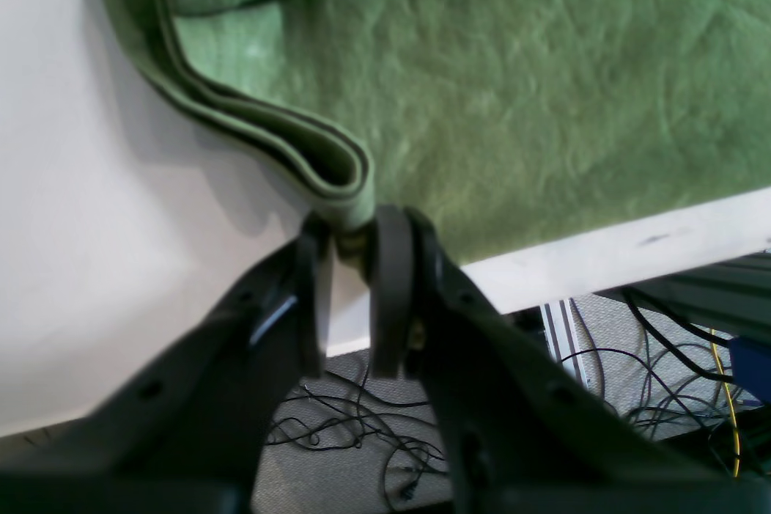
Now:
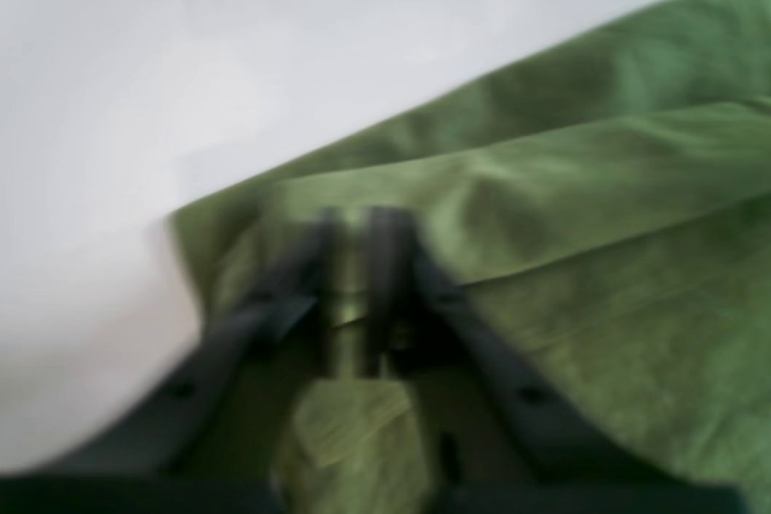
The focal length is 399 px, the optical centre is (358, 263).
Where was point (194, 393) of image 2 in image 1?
on the gripper
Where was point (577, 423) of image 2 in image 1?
on the gripper
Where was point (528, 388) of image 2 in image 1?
on the gripper
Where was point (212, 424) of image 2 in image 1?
on the gripper
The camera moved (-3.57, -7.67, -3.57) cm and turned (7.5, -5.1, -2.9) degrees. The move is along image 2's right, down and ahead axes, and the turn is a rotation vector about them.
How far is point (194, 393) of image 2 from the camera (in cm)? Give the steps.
Same point in image 1: it moves with the camera, so can't triangulate
Depth by eye ≈ 6.2 cm
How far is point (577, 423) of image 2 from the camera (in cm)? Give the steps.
Same point in image 1: it moves with the camera, so can't triangulate
Depth by eye ≈ 5.7 cm
